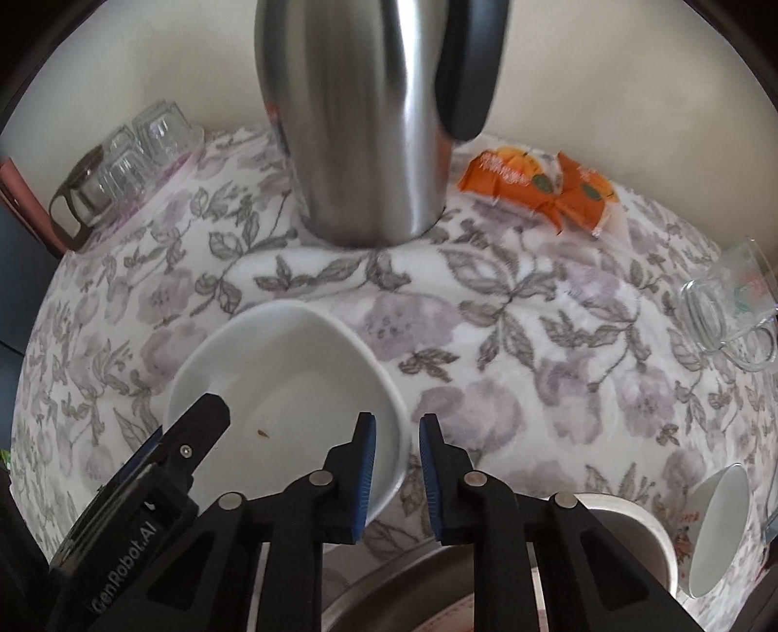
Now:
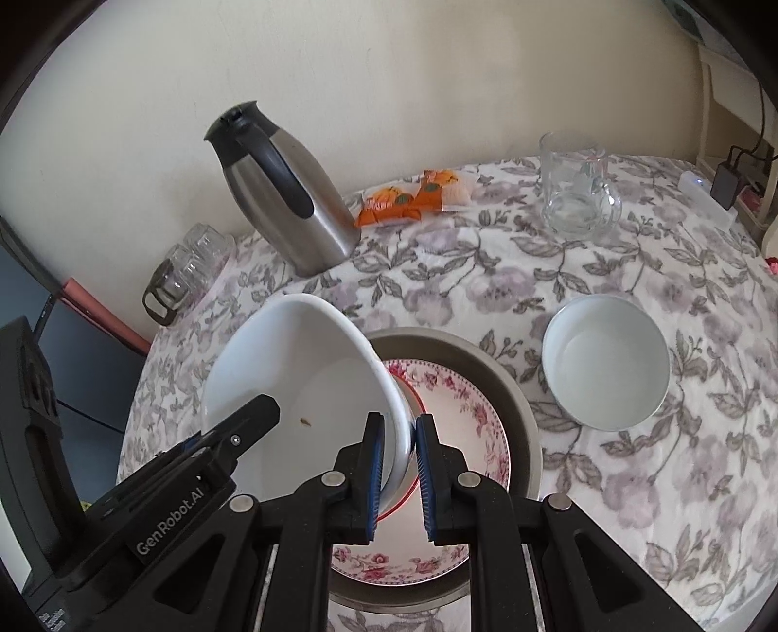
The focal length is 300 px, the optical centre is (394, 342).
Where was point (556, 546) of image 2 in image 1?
on the gripper
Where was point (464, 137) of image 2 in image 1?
[599, 135]
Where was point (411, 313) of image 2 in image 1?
[546, 407]
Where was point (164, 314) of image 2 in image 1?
[75, 232]
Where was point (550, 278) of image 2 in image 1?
[685, 399]
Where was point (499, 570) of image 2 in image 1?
on the gripper
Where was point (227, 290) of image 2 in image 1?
[170, 215]
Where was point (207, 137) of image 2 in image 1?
out of view
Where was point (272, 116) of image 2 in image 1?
out of view
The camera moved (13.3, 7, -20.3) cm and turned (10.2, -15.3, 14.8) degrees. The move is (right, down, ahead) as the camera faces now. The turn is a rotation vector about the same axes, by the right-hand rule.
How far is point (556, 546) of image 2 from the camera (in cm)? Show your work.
Match in image 1: it moves with the camera, so can't triangulate
Estimated depth ≈ 4.8 cm
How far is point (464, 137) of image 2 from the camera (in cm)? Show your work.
Match in image 1: (599, 135)
Lens distortion: too large to triangulate
Estimated depth ≈ 42.8 cm
